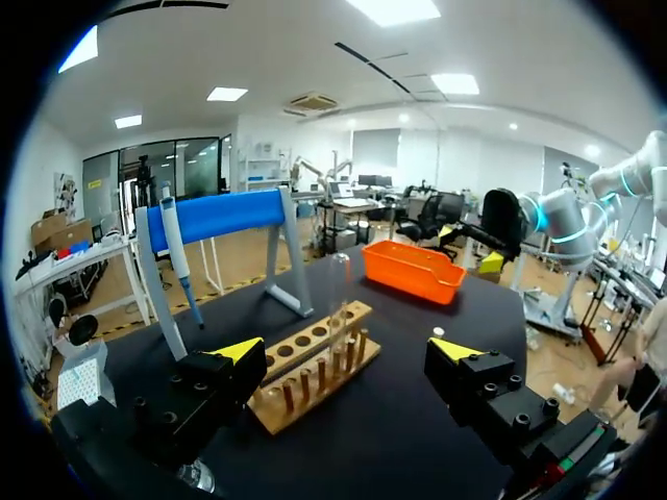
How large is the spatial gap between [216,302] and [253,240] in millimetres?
3288

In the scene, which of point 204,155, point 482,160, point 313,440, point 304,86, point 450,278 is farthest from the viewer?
point 204,155

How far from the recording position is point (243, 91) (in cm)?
247.8

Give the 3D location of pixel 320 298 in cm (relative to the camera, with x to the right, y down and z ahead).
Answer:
(-6.1, 9.3, 54.6)

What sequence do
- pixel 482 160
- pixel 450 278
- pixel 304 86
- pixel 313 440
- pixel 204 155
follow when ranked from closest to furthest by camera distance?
pixel 313 440 → pixel 450 278 → pixel 304 86 → pixel 482 160 → pixel 204 155

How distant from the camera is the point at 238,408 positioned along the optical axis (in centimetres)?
7.1

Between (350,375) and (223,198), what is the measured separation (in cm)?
35.8

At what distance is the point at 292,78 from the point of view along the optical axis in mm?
2356

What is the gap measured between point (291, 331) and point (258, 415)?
0.205 metres

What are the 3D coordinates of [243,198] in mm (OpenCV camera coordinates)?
(-180, -111, 353)

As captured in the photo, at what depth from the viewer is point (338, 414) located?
257mm

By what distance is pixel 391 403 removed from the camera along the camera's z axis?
27.4 cm

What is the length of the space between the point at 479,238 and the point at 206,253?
3463 millimetres

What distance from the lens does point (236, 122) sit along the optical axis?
376.3 cm

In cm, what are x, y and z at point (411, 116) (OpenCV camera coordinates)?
(137.8, -302.8, 375.5)

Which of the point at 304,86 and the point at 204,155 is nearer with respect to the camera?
the point at 304,86

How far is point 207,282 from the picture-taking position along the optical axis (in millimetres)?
2090

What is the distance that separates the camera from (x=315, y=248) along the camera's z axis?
10.545 feet

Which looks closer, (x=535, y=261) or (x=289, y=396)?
(x=289, y=396)

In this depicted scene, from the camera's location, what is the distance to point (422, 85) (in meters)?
2.384

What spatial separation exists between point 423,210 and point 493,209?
226.4 centimetres

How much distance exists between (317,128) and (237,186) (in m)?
2.662
